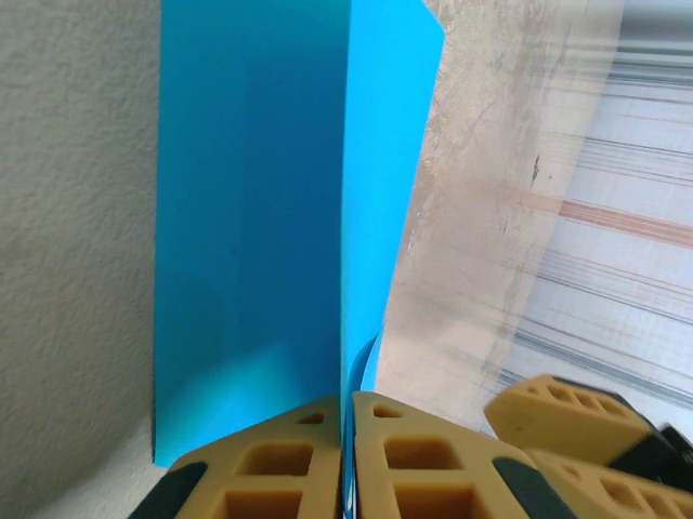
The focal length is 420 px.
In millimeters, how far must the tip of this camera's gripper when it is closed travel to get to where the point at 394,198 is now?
71

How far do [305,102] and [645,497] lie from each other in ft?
0.518

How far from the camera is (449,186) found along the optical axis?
189 mm

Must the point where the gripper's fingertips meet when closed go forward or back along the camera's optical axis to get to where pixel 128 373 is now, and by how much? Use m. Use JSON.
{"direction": "back", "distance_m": 0.018}

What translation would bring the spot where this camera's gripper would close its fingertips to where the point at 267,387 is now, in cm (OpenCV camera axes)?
(-1.8, -0.4, 0.5)

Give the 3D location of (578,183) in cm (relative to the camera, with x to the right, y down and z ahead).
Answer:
(37.3, -11.6, 66.0)

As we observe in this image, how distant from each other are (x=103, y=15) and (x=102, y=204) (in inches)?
1.01

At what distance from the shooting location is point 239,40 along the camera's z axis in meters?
0.069

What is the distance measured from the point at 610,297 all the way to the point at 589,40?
0.402 m

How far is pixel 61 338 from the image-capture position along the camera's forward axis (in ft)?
0.208

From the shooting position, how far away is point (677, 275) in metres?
0.597

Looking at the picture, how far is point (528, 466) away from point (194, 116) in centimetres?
7.5

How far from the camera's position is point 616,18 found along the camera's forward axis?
0.498 m

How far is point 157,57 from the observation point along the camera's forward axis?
62mm

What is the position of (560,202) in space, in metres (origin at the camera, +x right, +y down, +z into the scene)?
(0.314, -0.078, 0.603)

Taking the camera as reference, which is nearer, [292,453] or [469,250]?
[292,453]

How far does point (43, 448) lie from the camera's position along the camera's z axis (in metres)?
0.067

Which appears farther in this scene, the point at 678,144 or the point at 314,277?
the point at 678,144

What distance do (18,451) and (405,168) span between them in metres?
0.116

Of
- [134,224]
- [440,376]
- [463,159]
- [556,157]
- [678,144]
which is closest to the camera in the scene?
[134,224]

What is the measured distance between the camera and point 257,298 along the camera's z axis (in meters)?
0.089

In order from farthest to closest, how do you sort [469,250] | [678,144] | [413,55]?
[678,144], [469,250], [413,55]

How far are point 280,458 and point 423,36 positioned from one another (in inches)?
4.58

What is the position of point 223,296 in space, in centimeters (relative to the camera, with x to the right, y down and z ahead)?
(-2.4, 0.8, 8.5)

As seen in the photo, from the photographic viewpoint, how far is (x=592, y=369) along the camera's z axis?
0.638 metres

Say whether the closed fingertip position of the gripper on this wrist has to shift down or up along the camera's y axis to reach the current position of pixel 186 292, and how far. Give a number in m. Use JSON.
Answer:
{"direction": "up", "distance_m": 0.028}

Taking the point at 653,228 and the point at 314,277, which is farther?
the point at 653,228
